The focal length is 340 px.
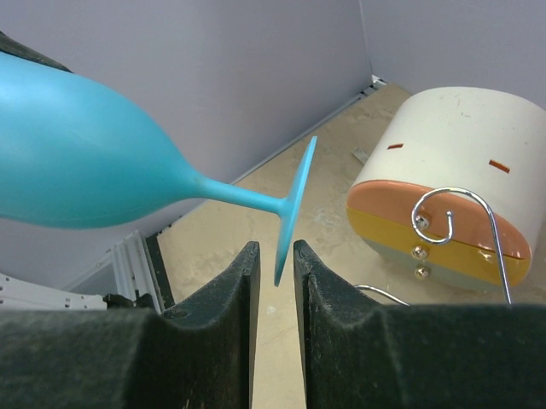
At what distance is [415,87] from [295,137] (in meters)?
0.313

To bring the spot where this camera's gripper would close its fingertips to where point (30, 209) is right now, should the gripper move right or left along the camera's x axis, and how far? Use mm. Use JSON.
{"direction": "left", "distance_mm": 111}

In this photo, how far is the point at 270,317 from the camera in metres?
0.617

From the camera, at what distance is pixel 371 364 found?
0.138 feet

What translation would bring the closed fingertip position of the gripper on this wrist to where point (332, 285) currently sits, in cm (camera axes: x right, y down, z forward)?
(1.6, 0.5, -5.7)

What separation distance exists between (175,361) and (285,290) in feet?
1.998

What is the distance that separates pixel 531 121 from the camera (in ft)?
1.242

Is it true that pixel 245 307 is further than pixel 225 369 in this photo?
Yes

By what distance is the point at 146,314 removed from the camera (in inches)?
1.36

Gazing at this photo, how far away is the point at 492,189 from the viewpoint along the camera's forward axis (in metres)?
0.342

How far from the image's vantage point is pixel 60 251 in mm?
788

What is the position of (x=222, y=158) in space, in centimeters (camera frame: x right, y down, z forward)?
(-14.0, -12.6, 83.0)

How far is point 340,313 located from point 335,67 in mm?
843

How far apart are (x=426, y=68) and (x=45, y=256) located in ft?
3.110

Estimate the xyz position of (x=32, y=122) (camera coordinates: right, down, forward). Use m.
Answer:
(-0.105, -0.037, 0.142)

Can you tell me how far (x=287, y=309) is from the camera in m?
0.613

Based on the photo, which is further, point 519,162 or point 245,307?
point 519,162

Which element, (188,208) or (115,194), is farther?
(188,208)

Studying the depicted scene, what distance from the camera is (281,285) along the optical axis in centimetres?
64.3

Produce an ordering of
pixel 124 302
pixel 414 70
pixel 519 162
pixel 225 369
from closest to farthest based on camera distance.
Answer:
1. pixel 225 369
2. pixel 519 162
3. pixel 124 302
4. pixel 414 70

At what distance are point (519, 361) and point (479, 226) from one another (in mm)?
374

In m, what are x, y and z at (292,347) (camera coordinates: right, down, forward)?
(0.023, 0.238, 0.574)

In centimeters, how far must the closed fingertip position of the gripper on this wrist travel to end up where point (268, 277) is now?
52.8

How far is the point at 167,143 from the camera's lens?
0.558ft

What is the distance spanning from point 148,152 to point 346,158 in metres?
0.636

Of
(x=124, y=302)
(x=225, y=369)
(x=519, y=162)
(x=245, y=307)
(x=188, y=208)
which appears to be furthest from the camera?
(x=188, y=208)

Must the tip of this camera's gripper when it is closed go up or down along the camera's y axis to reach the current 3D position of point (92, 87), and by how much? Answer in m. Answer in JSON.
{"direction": "up", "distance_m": 0.075}
